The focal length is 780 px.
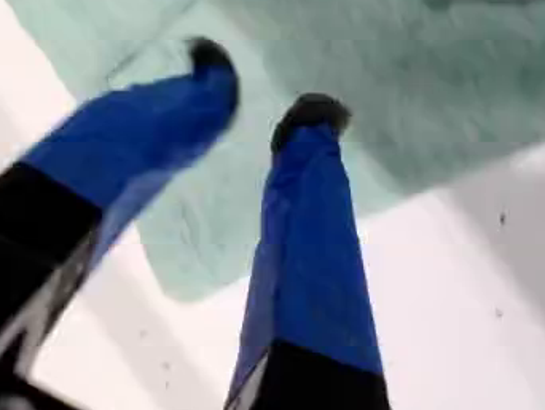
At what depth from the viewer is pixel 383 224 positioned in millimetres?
234

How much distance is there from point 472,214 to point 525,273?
0.072 feet

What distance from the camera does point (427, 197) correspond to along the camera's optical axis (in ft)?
0.724

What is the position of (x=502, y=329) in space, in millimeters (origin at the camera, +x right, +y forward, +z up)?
(67, 229, -36)

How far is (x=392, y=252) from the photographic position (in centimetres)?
23.7

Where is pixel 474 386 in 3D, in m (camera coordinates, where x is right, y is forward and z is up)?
(0.063, 0.245, -0.057)

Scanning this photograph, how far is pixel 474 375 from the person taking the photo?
24.3 cm

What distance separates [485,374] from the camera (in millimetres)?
241

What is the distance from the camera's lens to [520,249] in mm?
212

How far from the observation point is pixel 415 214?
0.226 metres

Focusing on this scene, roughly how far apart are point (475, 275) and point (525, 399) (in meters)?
0.045

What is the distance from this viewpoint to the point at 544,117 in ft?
0.631

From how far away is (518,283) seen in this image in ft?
0.716

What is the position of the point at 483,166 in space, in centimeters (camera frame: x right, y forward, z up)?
(5.6, 20.7, 1.0)
